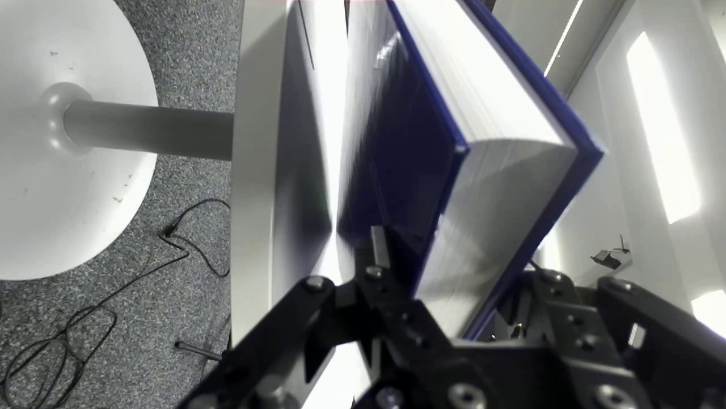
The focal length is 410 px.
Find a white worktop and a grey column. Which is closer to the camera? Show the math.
White worktop: pixel (253, 170), depth ≈ 19.5 cm
Grey column: pixel (152, 131), depth ≈ 75.0 cm
Depths: 19.5 < 75.0
Answer: white worktop
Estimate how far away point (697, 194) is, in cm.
234.8
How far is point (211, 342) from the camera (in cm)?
156.0
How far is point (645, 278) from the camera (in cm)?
262.3
